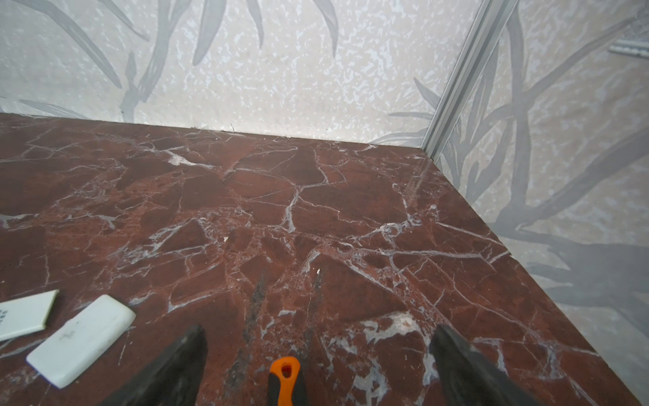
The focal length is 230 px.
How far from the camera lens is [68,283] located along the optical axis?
0.187 m

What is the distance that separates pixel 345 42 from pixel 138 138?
369 millimetres

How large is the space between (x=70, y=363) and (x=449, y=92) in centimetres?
58.6

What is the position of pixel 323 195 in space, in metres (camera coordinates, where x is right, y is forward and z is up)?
(0.010, 0.317, 0.012)

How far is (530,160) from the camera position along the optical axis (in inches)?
12.58

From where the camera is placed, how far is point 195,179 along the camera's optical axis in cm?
30.6

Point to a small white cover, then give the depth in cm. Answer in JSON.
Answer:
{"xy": [82, 339], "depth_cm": 15.6}

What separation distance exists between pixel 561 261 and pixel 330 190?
0.295 meters

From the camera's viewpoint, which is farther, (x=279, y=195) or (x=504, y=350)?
(x=279, y=195)

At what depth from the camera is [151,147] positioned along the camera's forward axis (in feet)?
1.131

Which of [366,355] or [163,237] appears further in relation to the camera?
[163,237]

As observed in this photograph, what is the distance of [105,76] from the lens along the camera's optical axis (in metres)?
0.384

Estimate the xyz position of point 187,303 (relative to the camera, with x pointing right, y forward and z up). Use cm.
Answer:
(-10.6, 18.8, -7.6)

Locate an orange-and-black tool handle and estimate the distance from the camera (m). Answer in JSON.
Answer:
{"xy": [285, 376], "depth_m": 0.147}

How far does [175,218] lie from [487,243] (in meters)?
0.378

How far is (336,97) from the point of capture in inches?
17.44

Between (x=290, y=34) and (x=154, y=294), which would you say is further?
(x=290, y=34)

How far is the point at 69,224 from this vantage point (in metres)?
0.229

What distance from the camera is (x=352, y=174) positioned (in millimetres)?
365
